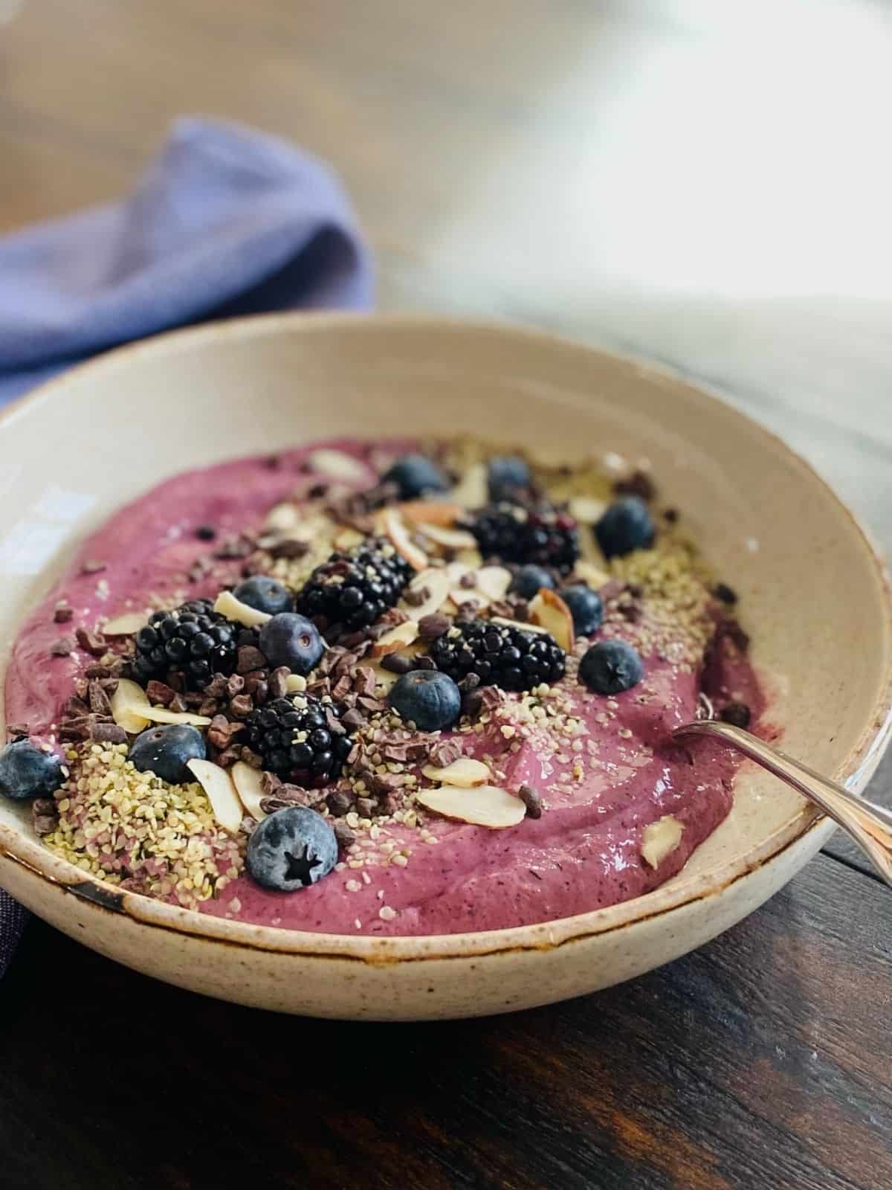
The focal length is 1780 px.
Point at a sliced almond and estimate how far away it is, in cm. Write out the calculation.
Location: (475, 805)
Opposite edges: (415, 796), (526, 812)
Apparent size = sqrt((526 - 415)^2 + (812 - 796)^2) = 112 px
Real size ≈ 1.9 cm
Depth = focal length * real size / apparent size = 1780 * 1.9 / 112 = 30.2 cm
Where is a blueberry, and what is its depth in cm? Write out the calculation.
Location: (291, 850)
Opposite edges: (249, 872), (331, 828)
Apparent size = sqrt((331 - 249)^2 + (872 - 828)^2) = 93 px
Real size ≈ 1.5 cm
Depth = focal length * real size / apparent size = 1780 * 1.5 / 93 = 28.7 cm
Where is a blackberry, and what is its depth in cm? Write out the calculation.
Location: (499, 654)
Opposite edges: (431, 646), (564, 663)
Apparent size = sqrt((564 - 431)^2 + (663 - 646)^2) = 134 px
Real size ≈ 2.5 cm
Depth = focal length * real size / apparent size = 1780 * 2.5 / 134 = 33.2 cm
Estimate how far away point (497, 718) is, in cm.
32.4
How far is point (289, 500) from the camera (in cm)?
39.7
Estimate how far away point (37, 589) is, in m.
0.36
